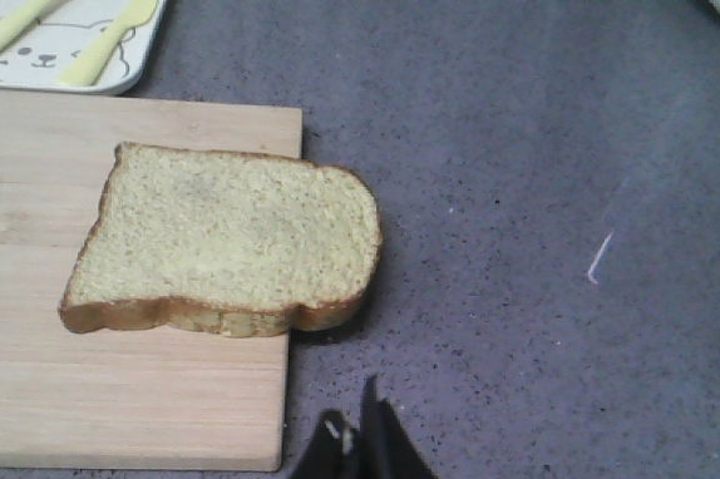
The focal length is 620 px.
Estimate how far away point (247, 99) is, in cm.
42.8
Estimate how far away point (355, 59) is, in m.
0.472
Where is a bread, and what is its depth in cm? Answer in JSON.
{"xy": [212, 241], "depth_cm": 30.1}
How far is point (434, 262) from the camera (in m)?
0.346
